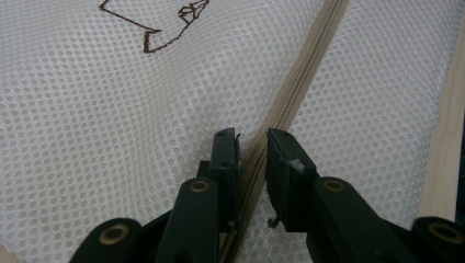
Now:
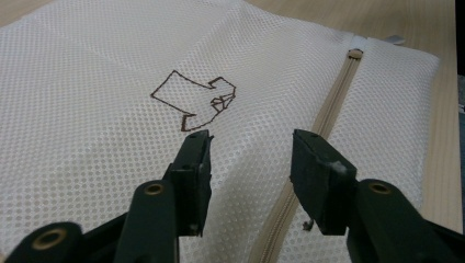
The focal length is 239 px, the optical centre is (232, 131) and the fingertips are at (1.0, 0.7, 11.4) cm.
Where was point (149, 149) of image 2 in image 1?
[106, 77]
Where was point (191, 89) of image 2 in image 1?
out of view
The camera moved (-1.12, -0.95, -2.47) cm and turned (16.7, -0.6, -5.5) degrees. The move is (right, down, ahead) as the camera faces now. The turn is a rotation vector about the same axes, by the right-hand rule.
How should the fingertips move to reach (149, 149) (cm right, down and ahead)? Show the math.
Same point in image 1: (106, 77)
Lens distortion: small
With the camera's turn undone = (106, 77) rotated by (-16.7, 0.6, 5.5) degrees = (115, 136)
Disparity in x = 115 - 149 = -34 px
Pixels from centre = 115 - 232 = -117 px
Depth = (focal length * move right - pixels from centre * move ahead) / disparity = (239 * (-1.12) - (-117) * (-2.47)) / (-34) = (-267.68 - 288.99) / (-34) = -556.67 / (-34) = 16.4 cm
Right of the camera = (x - centre x) * depth / focal length = (149 - 232) * 16.4 / 239 = -5.7 cm
Down from the camera = (y - centre y) * depth / focal length = (149 - 131) * 16.4 / 239 = 1.2 cm
Offset = (right, down, depth) - fingertips = (-5.7, 1.2, 16.4) - (1.0, 0.7, 11.4) = (-6.7, 0.5, 5.0) cm
If I closed now, would that point be between the fingertips? no
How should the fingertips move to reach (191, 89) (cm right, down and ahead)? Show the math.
Same point in image 1: out of view, so can't triangulate
Depth by eye ~ 20.2 cm
Right of the camera = (x - centre x) * depth / focal length = (191 - 232) * 20.2 / 239 = -3.5 cm
Down from the camera = (y - centre y) * depth / focal length = (89 - 131) * 20.2 / 239 = -3.5 cm
Offset = (right, down, depth) - fingertips = (-3.5, -3.5, 20.2) - (1.0, 0.7, 11.4) = (-4.5, -4.2, 8.8) cm
If I closed now, would that point be between the fingertips? no
